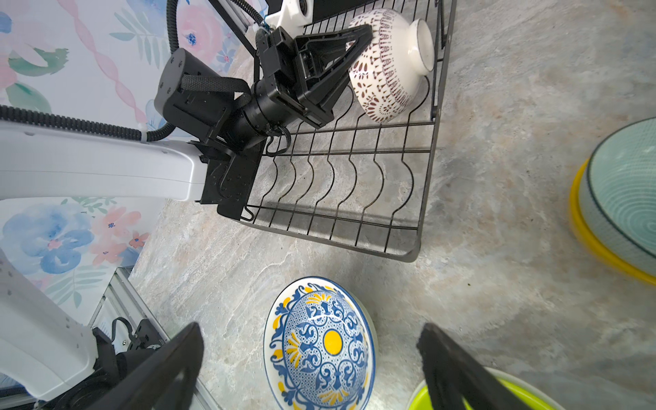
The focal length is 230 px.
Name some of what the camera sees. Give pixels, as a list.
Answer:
- yellow bowl (596, 248)
- pale teal bowl (624, 198)

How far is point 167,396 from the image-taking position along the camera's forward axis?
70mm

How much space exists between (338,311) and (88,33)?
2.212ft

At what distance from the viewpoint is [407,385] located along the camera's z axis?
24.1cm

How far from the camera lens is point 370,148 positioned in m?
0.337

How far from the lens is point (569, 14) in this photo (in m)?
0.272

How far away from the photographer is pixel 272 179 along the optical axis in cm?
42.3

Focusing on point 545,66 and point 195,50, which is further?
point 195,50

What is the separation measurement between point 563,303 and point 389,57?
0.868ft

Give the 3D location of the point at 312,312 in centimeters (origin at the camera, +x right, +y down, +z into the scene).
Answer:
(-0.1, 12.0, 27.5)

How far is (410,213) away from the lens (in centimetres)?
28.7

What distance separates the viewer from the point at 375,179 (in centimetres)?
31.9

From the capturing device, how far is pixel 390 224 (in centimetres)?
29.0

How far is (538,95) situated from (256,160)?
1.141 ft

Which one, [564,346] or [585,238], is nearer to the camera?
[585,238]

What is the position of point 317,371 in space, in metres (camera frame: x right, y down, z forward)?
(0.005, 0.170, 0.252)

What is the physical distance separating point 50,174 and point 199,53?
56.3 cm

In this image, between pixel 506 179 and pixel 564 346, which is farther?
pixel 506 179
